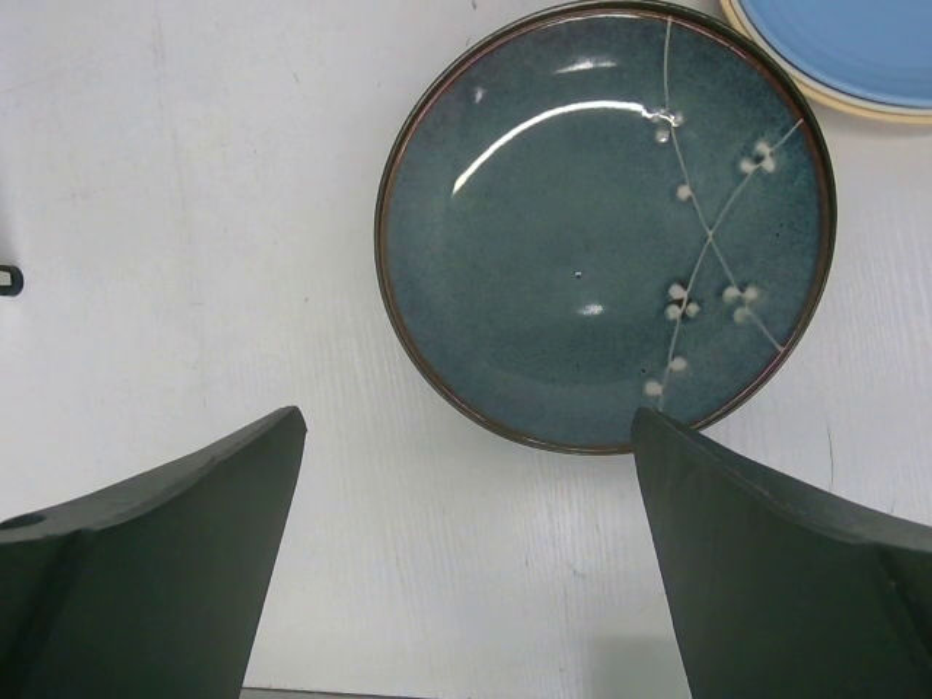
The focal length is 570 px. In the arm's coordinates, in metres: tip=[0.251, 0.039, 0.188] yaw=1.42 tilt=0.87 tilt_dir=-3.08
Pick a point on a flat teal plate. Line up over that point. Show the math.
Flat teal plate: pixel (583, 219)
Going straight down, the gripper lands at: (542, 380)
Offset right in the image ≈ 0.021 m
Offset up in the image ≈ 0.083 m
Image right, in the arm's axes = (cos(yaw), sin(yaw)) = (cos(1.42), sin(1.42)) = (0.150, 0.989)
Image up, in the arm's axes = (-sin(yaw), cos(yaw)) = (-0.989, 0.150)
Move = offset right × image right + offset up × image up = 0.021 × (0.150, 0.989) + 0.083 × (-0.989, 0.150) = (-0.079, 0.033) m
Target = tip + move = (0.251, 0.039) + (-0.079, 0.033) = (0.172, 0.072) m
Length of the move = √((-0.079)² + 0.033²) = 0.086 m
Already lined up (within 0.02 m)? 0.086 ≥ 0.02, so no
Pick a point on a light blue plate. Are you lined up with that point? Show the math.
Light blue plate: pixel (858, 44)
Going straight down, the gripper lands at: (542, 380)
Offset right in the image ≈ 0.143 m
Offset up in the image ≈ 0.154 m
Image right, in the arm's axes = (cos(yaw), sin(yaw)) = (cos(1.42), sin(1.42)) = (0.150, 0.989)
Image up, in the arm's axes = (-sin(yaw), cos(yaw)) = (-0.989, 0.150)
Move = offset right × image right + offset up × image up = 0.143 × (0.150, 0.989) + 0.154 × (-0.989, 0.150) = (-0.131, 0.165) m
Target = tip + move = (0.251, 0.039) + (-0.131, 0.165) = (0.120, 0.204) m
Length of the move = √((-0.131)² + 0.165²) = 0.211 m
Lined up (within 0.02 m)? 0.211 ≥ 0.02, so no
